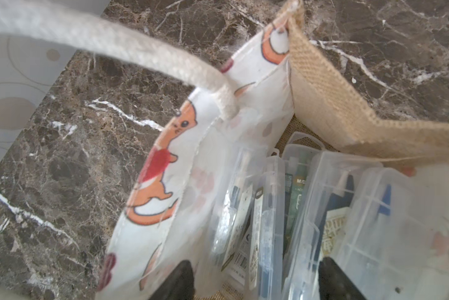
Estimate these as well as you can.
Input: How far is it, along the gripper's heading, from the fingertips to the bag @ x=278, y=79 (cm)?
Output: It's 6.5 centimetres.
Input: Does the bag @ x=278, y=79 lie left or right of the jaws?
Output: That's right.
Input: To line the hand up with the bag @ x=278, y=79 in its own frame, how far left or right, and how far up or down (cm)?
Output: It's 1.2 centimetres right and 6.9 centimetres up in the gripper's frame.
